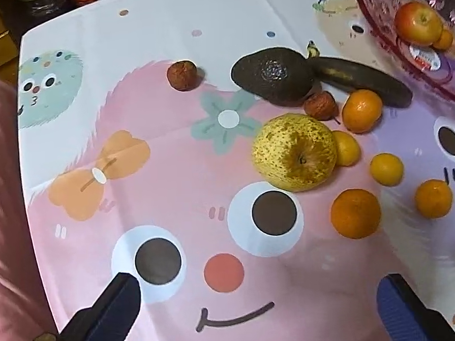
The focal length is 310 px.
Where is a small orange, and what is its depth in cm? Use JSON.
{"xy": [357, 208], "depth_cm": 25.5}
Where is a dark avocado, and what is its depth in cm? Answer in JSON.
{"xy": [277, 75], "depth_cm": 27.8}
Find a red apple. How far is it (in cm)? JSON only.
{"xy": [419, 25], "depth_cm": 33.0}
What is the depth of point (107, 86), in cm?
30.5
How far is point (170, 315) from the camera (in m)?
0.246
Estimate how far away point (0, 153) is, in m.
0.441
